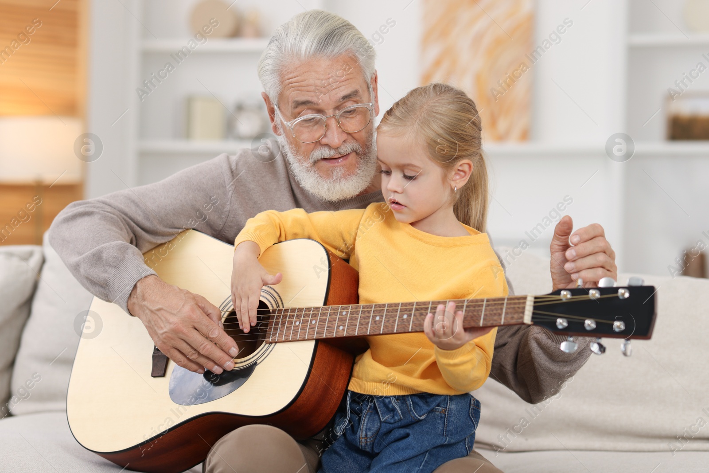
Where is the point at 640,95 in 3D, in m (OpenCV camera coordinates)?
(1.57, -0.78, 3.29)

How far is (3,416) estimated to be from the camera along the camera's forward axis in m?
1.80

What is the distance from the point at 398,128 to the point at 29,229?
3.01 m

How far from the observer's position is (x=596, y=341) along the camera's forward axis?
955 millimetres

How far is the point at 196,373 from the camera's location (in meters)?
1.32

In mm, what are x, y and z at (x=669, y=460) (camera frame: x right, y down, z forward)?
(770, 547, 1461)

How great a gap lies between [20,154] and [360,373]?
2.88 metres

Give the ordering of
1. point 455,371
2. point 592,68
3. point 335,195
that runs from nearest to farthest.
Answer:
point 455,371 → point 335,195 → point 592,68

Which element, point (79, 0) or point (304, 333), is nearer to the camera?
point (304, 333)

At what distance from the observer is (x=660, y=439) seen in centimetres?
159

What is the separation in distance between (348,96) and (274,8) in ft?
8.11

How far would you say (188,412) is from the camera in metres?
1.26

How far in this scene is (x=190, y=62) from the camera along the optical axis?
3699mm

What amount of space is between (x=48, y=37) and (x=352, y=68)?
8.71ft

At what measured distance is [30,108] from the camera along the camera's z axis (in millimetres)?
3438

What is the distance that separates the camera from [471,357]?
1.07 meters

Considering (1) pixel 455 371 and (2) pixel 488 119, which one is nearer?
(1) pixel 455 371

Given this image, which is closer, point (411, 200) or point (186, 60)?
point (411, 200)

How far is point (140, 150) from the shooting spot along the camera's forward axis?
3617 mm

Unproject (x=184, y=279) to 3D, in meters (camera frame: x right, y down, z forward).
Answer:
(-0.42, 0.11, 1.49)

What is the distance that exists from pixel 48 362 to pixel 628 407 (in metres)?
1.68

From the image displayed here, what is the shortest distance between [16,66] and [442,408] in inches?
129

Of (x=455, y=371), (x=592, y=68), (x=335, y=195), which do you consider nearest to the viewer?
(x=455, y=371)
